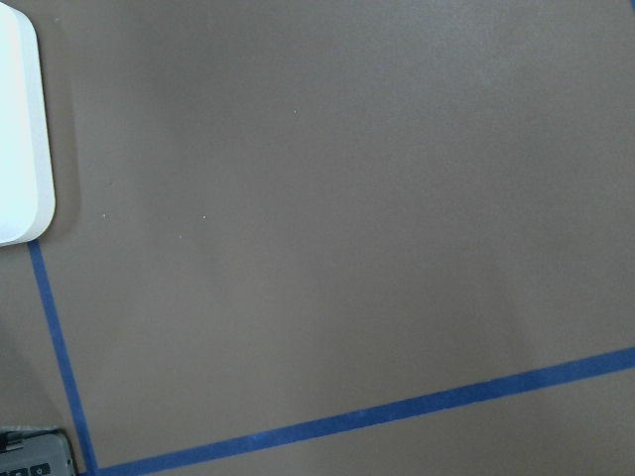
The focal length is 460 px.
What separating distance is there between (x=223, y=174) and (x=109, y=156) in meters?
0.09

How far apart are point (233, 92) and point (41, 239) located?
0.573 feet

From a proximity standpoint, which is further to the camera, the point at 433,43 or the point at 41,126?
the point at 41,126

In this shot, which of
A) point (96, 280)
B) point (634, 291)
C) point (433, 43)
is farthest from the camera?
point (96, 280)

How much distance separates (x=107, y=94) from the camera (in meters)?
0.31

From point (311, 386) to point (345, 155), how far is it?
139 millimetres

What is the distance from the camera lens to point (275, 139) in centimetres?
28.0

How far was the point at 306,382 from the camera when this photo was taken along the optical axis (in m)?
0.27

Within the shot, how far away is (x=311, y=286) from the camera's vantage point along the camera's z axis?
274 mm

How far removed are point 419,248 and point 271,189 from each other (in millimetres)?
95

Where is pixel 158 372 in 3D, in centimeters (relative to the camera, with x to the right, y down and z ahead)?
(-10.4, 8.9, 30.0)

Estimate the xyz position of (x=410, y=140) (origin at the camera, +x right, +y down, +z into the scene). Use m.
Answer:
(0.052, -0.054, 0.260)

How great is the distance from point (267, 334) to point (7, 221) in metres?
0.20

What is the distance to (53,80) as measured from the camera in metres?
0.32

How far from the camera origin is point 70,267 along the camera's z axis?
318 millimetres

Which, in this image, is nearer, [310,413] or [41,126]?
[310,413]

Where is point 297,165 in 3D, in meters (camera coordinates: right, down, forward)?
(-0.012, -0.043, 0.277)

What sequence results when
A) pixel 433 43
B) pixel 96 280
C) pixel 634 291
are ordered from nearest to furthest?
pixel 634 291 < pixel 433 43 < pixel 96 280

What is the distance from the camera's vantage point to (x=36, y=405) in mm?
324

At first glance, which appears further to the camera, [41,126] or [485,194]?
[41,126]

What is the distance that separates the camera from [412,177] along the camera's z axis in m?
0.26

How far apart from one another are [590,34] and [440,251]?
13.6 centimetres

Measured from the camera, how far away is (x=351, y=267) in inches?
10.53
